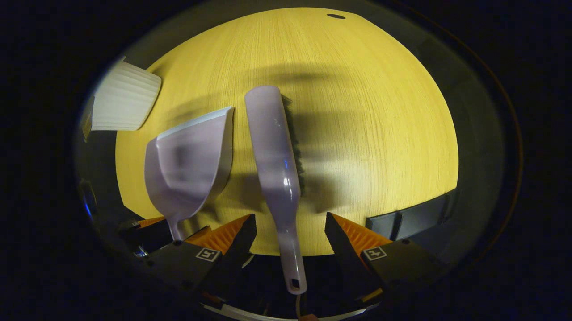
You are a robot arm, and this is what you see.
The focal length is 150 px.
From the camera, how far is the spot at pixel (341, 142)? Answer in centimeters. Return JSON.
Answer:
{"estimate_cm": 15.3}
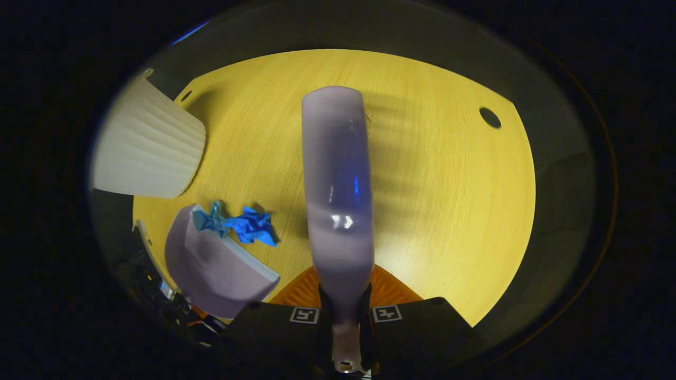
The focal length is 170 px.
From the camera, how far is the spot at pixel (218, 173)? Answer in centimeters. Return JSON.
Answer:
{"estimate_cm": 21.7}
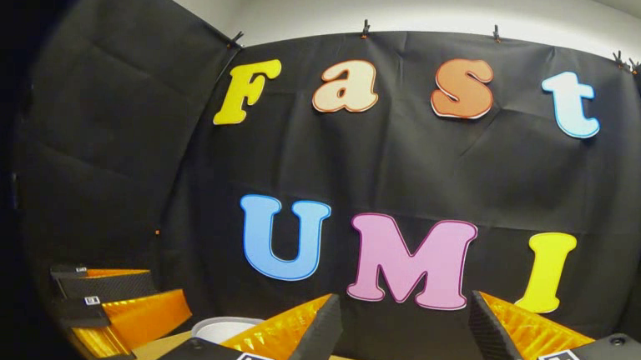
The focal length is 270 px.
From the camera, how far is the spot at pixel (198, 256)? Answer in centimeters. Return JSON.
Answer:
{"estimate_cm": 126.0}
